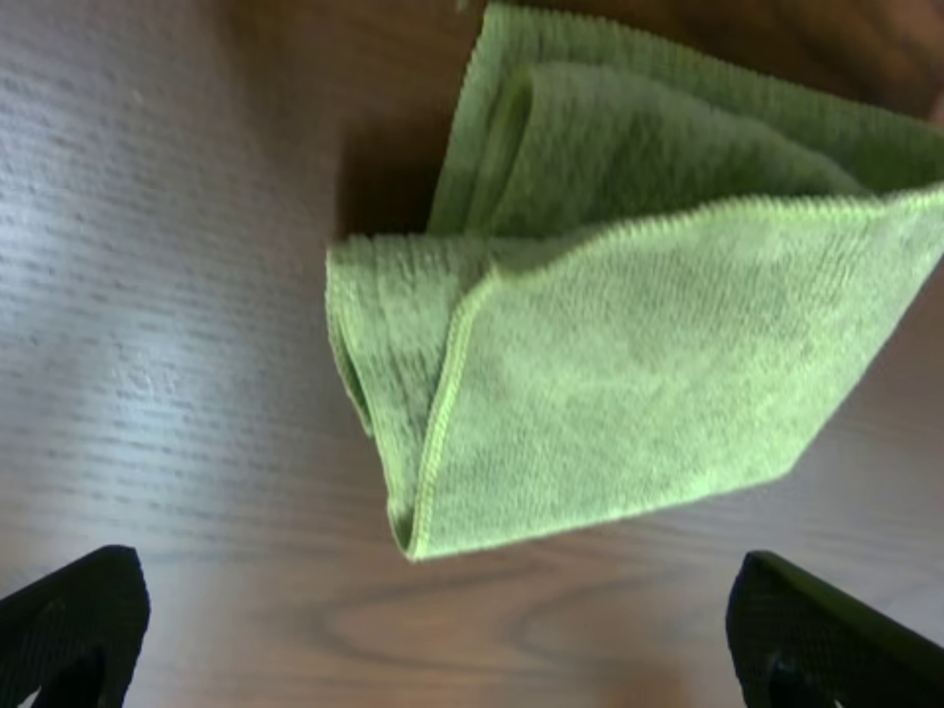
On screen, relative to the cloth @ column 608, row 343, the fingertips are lower.
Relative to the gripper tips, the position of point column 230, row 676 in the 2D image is lower.
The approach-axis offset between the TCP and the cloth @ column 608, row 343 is 65 millimetres.
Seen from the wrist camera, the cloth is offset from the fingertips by 42 millimetres right.
